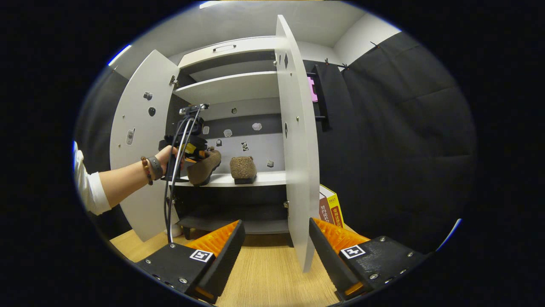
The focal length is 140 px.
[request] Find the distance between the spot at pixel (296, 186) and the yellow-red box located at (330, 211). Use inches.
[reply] 12.3 inches.
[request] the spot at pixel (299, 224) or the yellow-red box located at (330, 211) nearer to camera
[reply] The spot at pixel (299, 224).
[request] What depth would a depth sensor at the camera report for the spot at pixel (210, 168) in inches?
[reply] 16.8 inches.
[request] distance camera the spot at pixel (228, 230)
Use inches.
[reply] 4.6 inches.
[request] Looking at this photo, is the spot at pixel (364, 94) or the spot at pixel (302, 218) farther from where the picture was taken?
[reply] The spot at pixel (364, 94).
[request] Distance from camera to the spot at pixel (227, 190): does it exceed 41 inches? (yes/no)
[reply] No.
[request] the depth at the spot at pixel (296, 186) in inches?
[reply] 9.6 inches.
